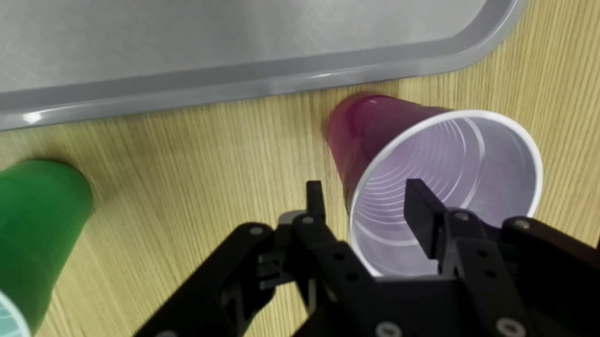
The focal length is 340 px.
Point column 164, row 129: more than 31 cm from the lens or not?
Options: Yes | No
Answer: No
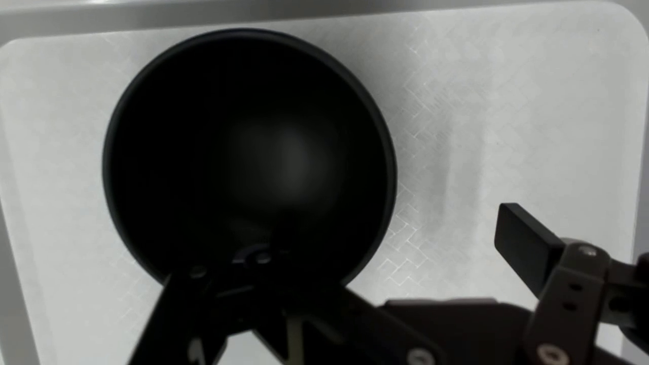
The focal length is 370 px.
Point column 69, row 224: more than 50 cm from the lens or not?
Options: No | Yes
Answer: No
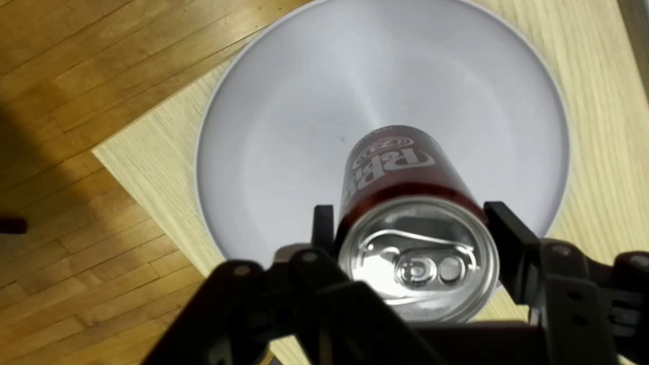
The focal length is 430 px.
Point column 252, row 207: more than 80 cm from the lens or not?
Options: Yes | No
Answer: No
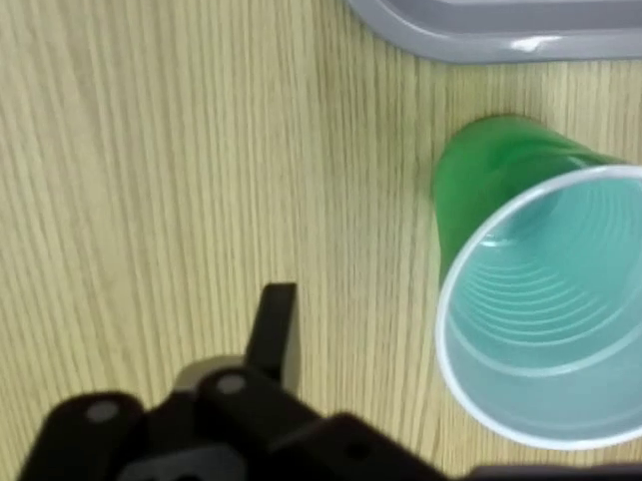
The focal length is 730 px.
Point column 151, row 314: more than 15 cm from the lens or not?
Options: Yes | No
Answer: Yes
